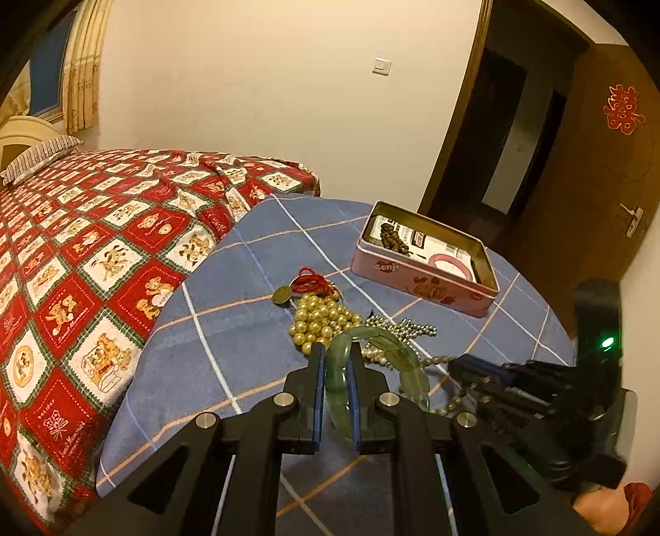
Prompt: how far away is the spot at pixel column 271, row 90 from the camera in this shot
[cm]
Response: 112.7 cm

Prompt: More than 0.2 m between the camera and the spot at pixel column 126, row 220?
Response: yes

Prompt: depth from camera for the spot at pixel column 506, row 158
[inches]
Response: 88.2 in

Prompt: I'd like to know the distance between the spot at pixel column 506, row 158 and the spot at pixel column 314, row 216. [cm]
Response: 314.4 cm

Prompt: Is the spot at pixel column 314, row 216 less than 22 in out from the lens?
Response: yes

